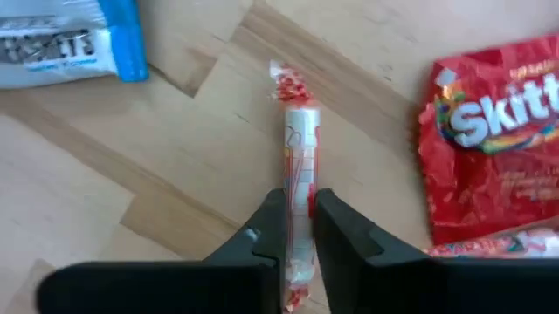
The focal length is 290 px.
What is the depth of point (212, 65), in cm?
10.4
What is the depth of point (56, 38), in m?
0.09
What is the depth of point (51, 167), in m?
0.11
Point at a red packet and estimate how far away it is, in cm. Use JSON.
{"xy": [490, 134], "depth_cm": 9.5}
